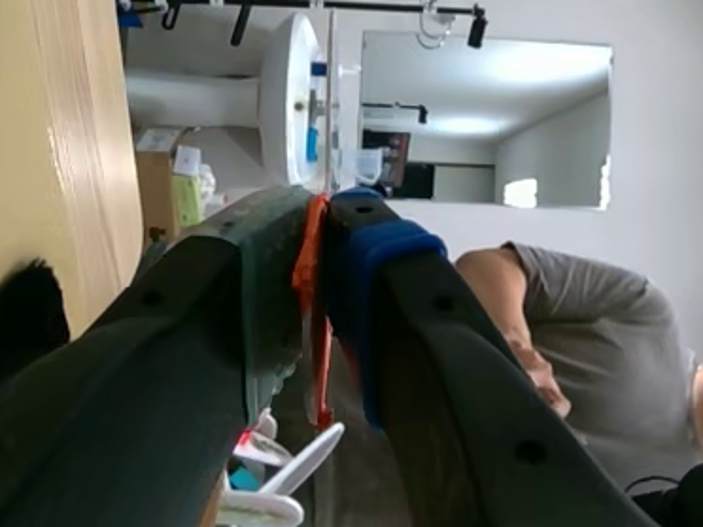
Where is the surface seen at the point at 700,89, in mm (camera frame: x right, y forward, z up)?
(1237, 2506, 614)

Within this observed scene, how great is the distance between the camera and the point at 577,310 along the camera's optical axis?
1.049 meters

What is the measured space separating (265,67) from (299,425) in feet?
4.724

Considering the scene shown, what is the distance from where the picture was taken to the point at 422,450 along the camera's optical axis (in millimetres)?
84

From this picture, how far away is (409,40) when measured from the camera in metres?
2.604

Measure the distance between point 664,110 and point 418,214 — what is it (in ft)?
3.106

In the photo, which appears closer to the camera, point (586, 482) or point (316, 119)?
point (586, 482)

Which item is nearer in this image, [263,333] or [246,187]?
[263,333]

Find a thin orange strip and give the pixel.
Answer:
[312, 310]

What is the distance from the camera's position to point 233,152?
2397mm

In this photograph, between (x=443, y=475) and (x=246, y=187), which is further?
(x=246, y=187)

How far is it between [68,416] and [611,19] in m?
2.746

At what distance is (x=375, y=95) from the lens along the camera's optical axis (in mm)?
2945

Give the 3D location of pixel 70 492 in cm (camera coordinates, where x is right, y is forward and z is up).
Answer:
(-2.4, 6.7, -2.0)

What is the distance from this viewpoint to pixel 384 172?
8.976 feet

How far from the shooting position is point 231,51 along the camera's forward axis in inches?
94.35

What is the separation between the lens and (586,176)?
266.6 centimetres

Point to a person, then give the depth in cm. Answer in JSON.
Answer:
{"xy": [662, 365], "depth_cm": 104.9}

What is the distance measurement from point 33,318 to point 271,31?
2.334 m
